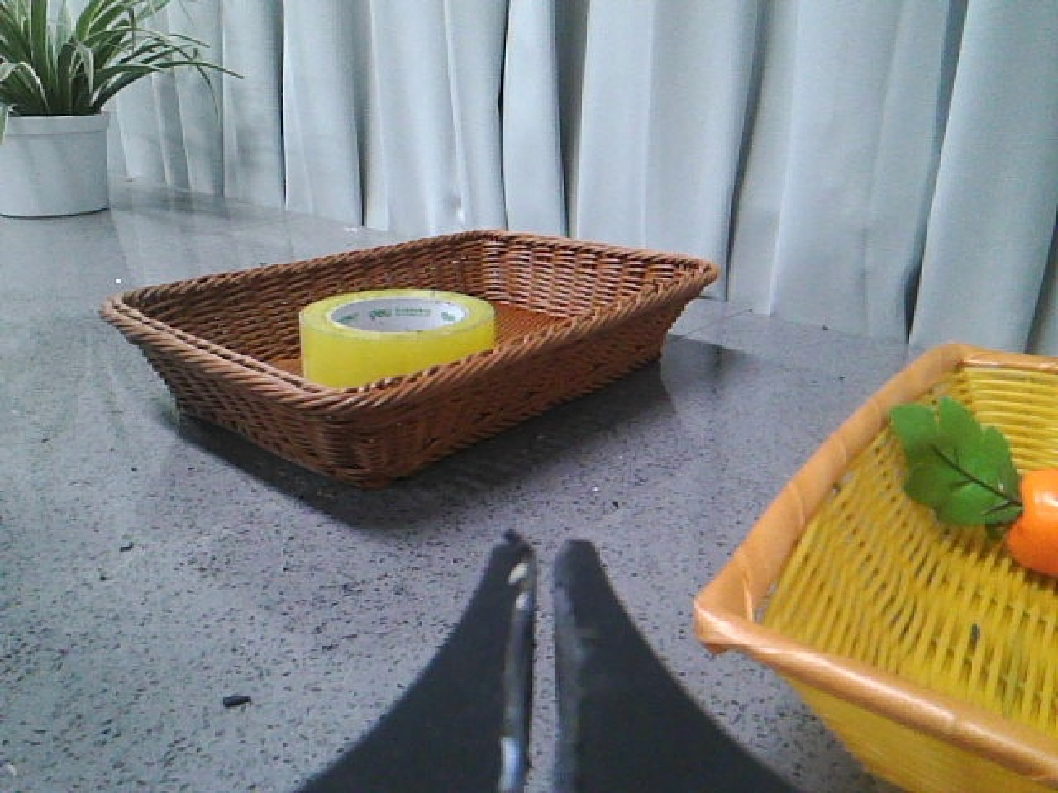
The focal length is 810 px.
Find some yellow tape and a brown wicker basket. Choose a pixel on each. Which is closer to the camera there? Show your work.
Yellow tape: pixel (361, 337), depth ~ 41.8 cm
Brown wicker basket: pixel (384, 425), depth ~ 35.8 cm
Comparison: 35.8 < 41.8
Closer: brown wicker basket
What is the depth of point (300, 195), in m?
1.150
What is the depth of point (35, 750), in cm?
24.4
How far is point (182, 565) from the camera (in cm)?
33.7
